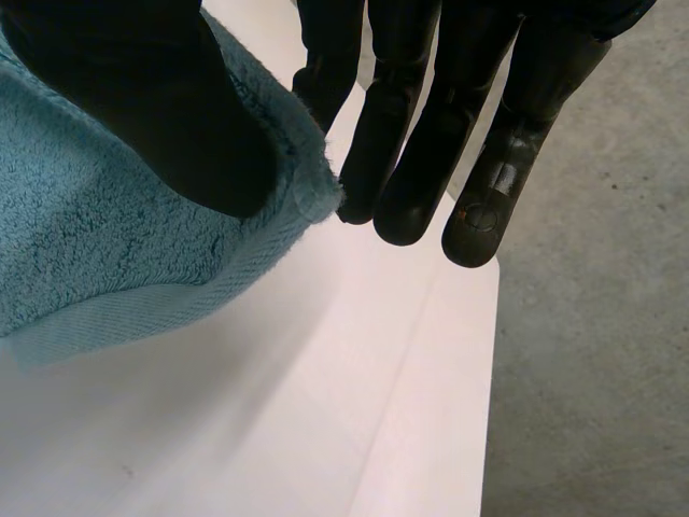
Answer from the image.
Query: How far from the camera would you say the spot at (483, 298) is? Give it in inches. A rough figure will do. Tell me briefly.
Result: Its depth is about 24in.
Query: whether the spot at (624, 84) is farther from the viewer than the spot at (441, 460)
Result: Yes.
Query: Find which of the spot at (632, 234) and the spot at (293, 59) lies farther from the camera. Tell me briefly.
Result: Probably the spot at (632, 234).
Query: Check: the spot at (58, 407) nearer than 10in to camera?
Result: Yes.
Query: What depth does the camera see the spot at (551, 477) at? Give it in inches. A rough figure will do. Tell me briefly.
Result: Its depth is about 38in.
